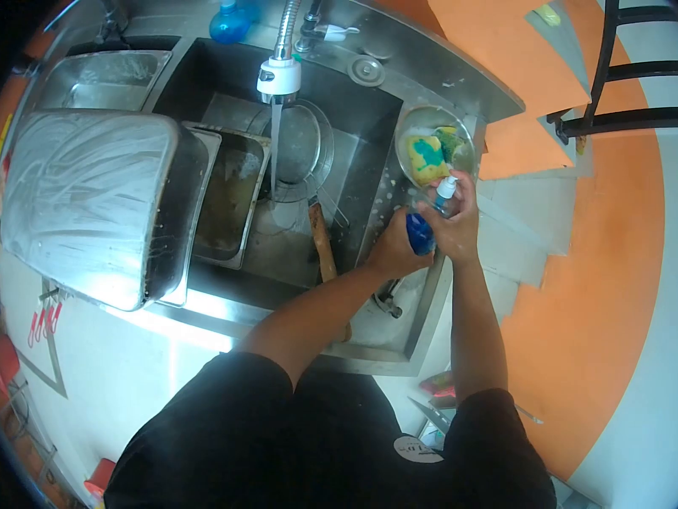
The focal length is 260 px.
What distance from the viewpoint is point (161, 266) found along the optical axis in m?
0.318

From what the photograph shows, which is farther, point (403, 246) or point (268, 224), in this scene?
point (268, 224)

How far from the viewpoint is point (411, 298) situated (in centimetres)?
55.1

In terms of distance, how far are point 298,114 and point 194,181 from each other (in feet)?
1.089

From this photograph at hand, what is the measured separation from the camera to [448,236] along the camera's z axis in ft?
1.250

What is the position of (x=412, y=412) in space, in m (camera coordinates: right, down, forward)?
(0.474, 1.076, 1.479)

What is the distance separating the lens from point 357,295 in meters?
0.395

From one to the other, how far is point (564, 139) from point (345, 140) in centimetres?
67.1

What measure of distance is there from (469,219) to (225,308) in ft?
1.502

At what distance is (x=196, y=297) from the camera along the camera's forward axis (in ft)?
1.419

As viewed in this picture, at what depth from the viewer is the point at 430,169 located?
485 millimetres

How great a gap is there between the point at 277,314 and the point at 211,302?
0.678 feet

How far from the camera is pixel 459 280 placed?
1.275 ft

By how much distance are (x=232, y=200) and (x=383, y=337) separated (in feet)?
1.760

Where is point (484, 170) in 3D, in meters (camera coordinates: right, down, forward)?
(0.564, -0.334, 0.863)

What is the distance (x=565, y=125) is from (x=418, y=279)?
60.3 cm

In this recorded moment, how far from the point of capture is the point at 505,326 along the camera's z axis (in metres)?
1.465

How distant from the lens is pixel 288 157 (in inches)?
23.20

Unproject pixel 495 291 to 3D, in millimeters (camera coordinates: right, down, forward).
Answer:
(977, 230, 1408)
